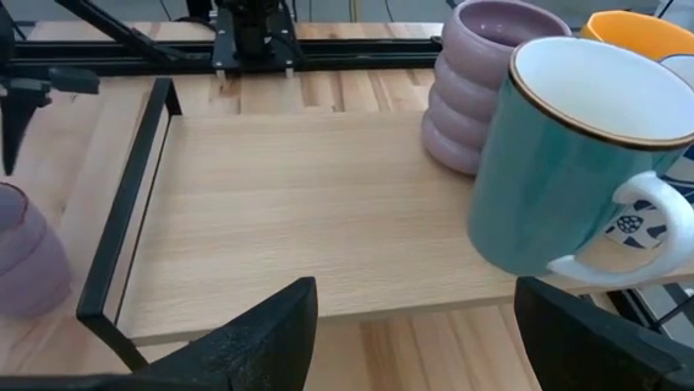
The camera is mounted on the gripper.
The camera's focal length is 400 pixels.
Input: Which side edge of the frame is the ribbed purple mug located at (32,262) closest to: left or right?
(a) left
(b) right
Output: a
Input: If a visual-servo error is the blue mug located at (600,118)'s pixel position minus the ribbed purple mug located at (32,262)'s, does the x part of that error point left or right?
(a) right
(b) left
Output: a
Input: In photo terms, if a rope tied to the blue mug located at (600,118) is pulled leftwards, does the blue mug located at (600,118) move toward the centre or away from the centre?
(a) away from the centre
(b) toward the centre
Output: b
Input: Which of the ribbed purple mug located at (32,262) or the blue mug located at (600,118) leaves more empty space between itself and the bottom of the image?
(a) the blue mug
(b) the ribbed purple mug
Output: a
